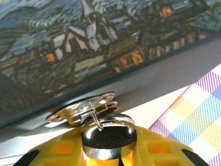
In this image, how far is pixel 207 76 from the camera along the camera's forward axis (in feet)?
2.113

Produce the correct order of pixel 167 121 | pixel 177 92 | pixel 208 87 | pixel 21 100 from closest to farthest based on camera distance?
1. pixel 21 100
2. pixel 177 92
3. pixel 208 87
4. pixel 167 121

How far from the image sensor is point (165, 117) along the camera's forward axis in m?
0.729

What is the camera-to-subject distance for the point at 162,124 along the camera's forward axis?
2.406ft

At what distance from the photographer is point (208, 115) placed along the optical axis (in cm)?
61.4

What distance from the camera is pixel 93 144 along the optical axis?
0.222ft

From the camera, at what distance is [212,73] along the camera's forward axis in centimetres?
63.4

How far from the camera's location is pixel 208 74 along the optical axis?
0.642 metres

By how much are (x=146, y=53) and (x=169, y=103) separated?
2.088 ft

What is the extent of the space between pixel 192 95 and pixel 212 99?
3.21 inches

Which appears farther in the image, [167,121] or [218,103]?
[167,121]

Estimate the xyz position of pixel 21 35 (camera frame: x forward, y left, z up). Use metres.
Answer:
(0.049, 0.032, 0.018)

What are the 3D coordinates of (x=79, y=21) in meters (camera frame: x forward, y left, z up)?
(0.051, 0.011, 0.023)

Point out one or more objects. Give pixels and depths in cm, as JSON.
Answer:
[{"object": "shackle", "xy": [110, 121], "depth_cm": 7.2}]

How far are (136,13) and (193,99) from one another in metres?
0.741

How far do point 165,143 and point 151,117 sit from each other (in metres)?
0.584

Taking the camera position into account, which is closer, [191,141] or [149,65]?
[149,65]

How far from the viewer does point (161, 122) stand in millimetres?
737
